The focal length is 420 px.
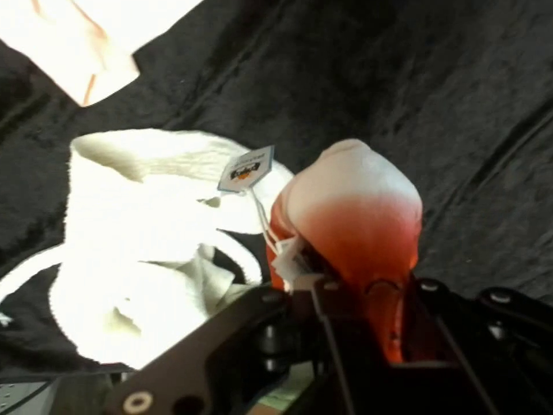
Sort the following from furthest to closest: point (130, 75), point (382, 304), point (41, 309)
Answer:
point (41, 309) > point (130, 75) > point (382, 304)

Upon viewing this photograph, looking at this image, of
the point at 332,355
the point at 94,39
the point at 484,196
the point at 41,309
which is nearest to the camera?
the point at 332,355

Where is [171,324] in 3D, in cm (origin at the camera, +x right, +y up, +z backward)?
(-7.8, -8.8, -31.7)

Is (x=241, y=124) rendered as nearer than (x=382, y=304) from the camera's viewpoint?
No

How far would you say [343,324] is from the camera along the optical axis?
0.331 feet

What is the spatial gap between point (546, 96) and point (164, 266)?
0.983ft

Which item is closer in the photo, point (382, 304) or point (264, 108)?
point (382, 304)

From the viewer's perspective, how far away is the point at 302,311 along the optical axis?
0.119m

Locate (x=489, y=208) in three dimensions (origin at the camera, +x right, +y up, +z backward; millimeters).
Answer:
(178, -1, -352)

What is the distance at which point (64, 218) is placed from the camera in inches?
12.78

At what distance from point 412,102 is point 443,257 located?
6.29 inches

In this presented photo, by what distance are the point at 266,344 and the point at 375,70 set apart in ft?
0.704

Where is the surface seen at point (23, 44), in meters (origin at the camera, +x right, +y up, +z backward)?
(-0.136, 0.088, -0.229)

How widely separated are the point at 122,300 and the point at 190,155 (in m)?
0.125

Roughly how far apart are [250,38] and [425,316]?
20.2 cm

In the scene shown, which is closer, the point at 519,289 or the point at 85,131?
the point at 85,131

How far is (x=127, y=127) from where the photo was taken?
0.286 meters

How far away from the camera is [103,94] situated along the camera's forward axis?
263 millimetres

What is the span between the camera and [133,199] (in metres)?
0.289

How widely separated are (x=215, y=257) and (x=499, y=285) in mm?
274

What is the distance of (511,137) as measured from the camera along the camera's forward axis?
1.031 feet

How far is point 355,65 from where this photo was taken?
27.3 cm

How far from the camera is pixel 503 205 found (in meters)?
0.352
